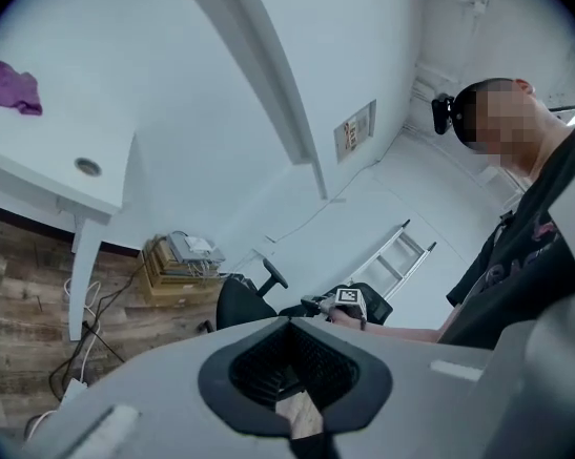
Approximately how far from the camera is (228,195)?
42.95 inches

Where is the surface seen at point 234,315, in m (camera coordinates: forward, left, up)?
(0.592, 0.221, -0.360)

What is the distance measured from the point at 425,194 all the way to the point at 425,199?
59mm

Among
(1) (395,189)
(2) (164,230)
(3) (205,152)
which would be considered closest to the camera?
(3) (205,152)

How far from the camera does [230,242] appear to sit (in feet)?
4.559

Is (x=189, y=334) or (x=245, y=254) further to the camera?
(x=245, y=254)

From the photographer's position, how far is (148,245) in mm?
829

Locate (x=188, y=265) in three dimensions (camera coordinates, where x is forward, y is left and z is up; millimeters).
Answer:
(861, 603, -212)

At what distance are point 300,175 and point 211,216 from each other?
2.681 feet

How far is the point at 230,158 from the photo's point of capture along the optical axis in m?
0.905

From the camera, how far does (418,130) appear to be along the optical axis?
5.182ft

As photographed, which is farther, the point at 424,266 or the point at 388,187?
the point at 388,187

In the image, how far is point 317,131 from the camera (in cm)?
98.4

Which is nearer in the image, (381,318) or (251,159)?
(381,318)

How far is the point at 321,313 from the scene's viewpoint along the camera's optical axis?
15.99 inches

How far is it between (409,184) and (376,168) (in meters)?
0.450

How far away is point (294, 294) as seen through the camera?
1.637 metres

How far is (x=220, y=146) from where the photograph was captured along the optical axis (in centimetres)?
81.2

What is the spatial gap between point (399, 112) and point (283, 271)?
2331mm

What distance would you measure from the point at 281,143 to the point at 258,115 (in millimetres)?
282

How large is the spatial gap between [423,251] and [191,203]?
2020 millimetres

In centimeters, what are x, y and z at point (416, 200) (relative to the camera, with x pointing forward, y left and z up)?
(157.7, -152.2, 36.9)

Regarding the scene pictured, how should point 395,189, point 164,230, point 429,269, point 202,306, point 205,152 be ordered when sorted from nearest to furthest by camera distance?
point 205,152, point 164,230, point 202,306, point 429,269, point 395,189
